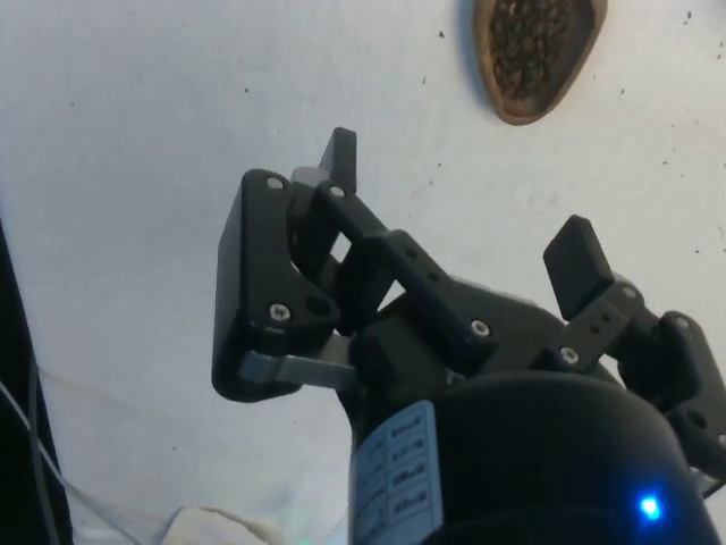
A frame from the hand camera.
**Question:** distance camera the spot at x=492, y=235
**Answer:** 523 mm.

**Question:** Calculate the distance from the cup @ x=534, y=52 to the spot at x=20, y=70.
**Answer:** 323 mm.

**Question:** Next, the distance between the spot at x=526, y=140 and the spot at x=112, y=304.
**Answer:** 357 mm.

**Question:** Distance from camera: which is greater, the spot at x=526, y=140 or the spot at x=112, y=304?
**Answer:** The spot at x=112, y=304.

**Question:** In this image, which is closer: the spot at x=22, y=333 or the spot at x=364, y=145?
**Answer:** The spot at x=364, y=145.

